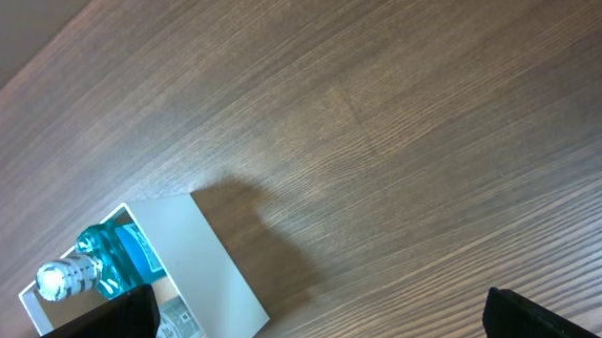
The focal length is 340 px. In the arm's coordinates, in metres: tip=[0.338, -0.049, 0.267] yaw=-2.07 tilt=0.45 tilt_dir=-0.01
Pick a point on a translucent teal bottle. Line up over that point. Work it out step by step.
Translucent teal bottle: at (112, 266)
Spot straight below the gripper: (389, 201)
Error right in the picture ~ -0.234 m
Error up in the picture ~ -0.053 m
Picture right, in the arm's axes = (cos(yaw), sin(yaw)) = (cos(-2.07), sin(-2.07)) = (-0.479, -0.878)
Picture up, in the arm's axes = (-sin(yaw), cos(yaw)) = (0.878, -0.479)
Move = error right * picture right + error up * picture up = -0.234 * (-0.479, -0.878) + (-0.053) * (0.878, -0.479) = (0.066, 0.231) m
New position = tip + move = (0.338, -0.049) + (0.066, 0.231) = (0.404, 0.182) m
Length of the move = sqrt(0.066**2 + 0.231**2) = 0.240 m
Lined up before moving (within 0.02 m)? 0.240 >= 0.02, so no
